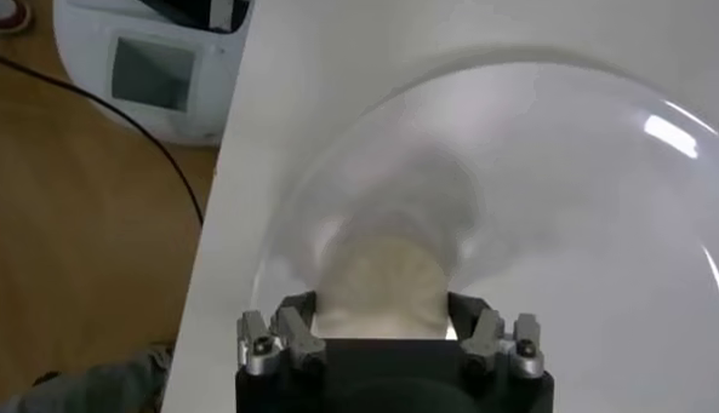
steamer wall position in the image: No steamer wall in view.
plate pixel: <601, 227>
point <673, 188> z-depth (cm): 23.3
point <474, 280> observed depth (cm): 24.4
